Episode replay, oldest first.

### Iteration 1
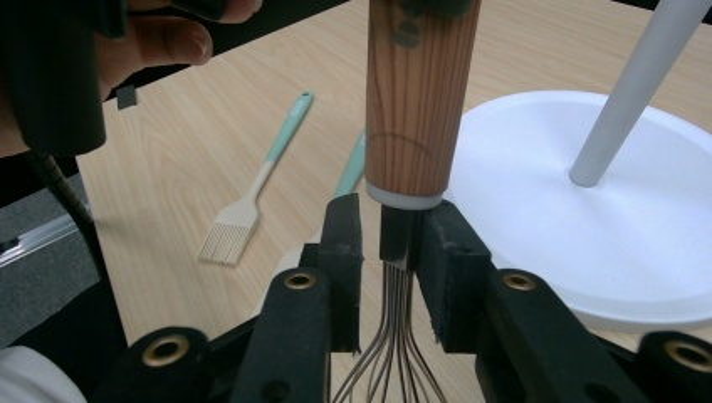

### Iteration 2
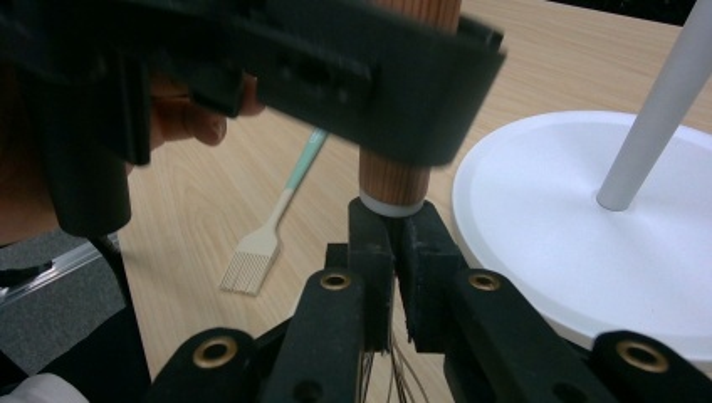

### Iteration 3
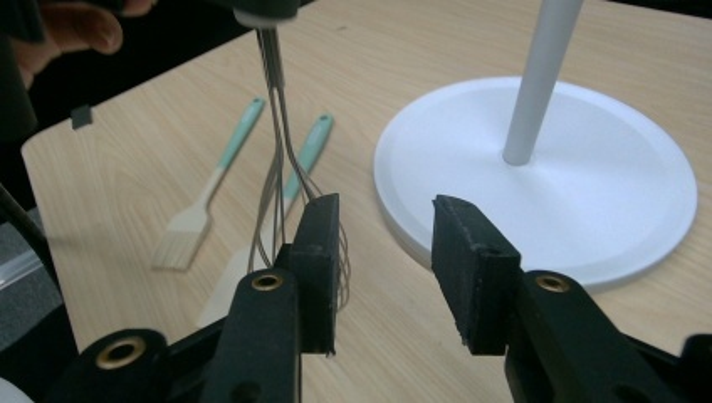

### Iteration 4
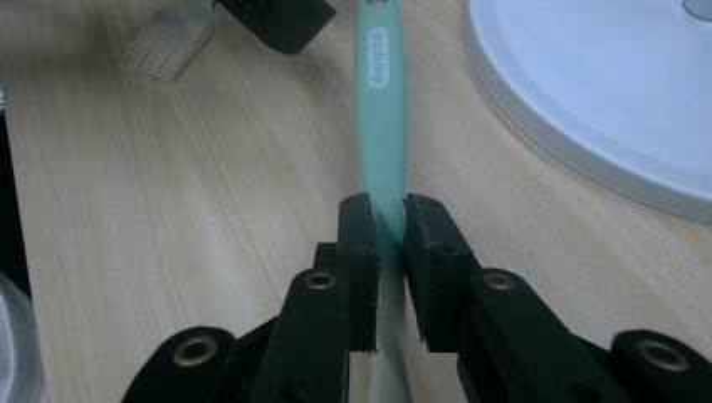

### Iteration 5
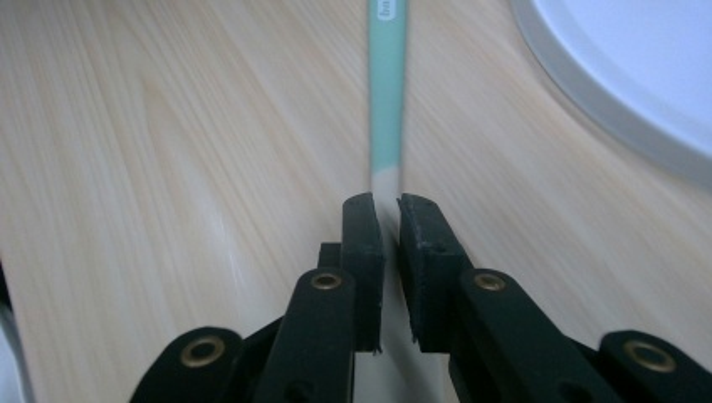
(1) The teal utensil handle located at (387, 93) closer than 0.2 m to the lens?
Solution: Yes.
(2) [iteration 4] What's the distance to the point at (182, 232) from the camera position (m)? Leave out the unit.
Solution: 0.14
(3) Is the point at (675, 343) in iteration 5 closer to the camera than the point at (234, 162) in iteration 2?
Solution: Yes.
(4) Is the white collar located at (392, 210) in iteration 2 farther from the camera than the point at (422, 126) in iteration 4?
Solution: No.
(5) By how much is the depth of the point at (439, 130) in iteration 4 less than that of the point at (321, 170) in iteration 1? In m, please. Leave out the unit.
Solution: 0.15
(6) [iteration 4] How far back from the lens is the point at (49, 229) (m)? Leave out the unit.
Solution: 0.14
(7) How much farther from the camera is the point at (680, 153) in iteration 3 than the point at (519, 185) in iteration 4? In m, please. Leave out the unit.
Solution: 0.10
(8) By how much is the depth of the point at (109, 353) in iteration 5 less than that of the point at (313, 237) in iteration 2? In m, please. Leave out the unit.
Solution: 0.17
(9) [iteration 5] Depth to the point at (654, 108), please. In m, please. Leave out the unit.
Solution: 0.11
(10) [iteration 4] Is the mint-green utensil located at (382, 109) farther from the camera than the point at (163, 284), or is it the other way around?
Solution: point at (163, 284)
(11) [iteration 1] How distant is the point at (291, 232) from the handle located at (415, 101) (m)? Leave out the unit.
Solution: 0.20
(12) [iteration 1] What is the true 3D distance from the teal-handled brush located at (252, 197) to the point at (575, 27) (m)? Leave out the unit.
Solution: 0.40
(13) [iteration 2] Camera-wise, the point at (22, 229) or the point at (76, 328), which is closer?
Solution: point at (22, 229)
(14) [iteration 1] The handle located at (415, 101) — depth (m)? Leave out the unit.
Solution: 0.07
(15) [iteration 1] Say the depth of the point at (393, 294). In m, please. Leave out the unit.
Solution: 0.09
